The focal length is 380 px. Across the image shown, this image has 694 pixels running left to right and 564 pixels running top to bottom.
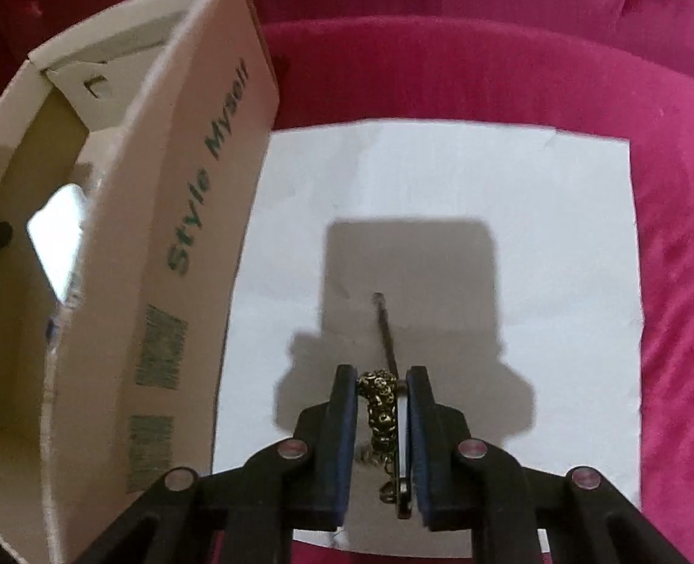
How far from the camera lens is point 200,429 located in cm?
17.3

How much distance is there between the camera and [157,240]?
0.445 feet

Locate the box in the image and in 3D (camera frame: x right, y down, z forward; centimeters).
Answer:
[193,236], at (-7.2, -2.1, 16.4)

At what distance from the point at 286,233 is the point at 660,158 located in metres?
0.281

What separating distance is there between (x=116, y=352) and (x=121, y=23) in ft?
0.719

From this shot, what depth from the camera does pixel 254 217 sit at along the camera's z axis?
22.6cm

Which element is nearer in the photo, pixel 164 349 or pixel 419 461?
pixel 419 461

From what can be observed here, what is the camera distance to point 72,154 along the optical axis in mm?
270

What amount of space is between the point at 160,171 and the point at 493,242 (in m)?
0.171

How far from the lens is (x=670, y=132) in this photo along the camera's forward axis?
207 mm

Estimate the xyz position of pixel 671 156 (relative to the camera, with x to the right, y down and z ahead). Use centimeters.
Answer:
(25.2, -10.1, 19.9)

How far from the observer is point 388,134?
0.749 ft

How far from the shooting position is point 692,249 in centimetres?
17.7

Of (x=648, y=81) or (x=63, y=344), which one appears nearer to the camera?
(x=63, y=344)

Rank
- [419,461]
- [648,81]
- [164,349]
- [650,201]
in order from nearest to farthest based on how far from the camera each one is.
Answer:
[419,461]
[164,349]
[650,201]
[648,81]

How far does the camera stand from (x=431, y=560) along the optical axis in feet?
0.498

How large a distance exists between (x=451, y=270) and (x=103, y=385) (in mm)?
173

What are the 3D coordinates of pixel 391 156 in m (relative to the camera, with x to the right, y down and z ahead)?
(0.026, -0.078, 0.222)

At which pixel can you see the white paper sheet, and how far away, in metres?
[450, 200], 0.209 metres

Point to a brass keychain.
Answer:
(378, 406)
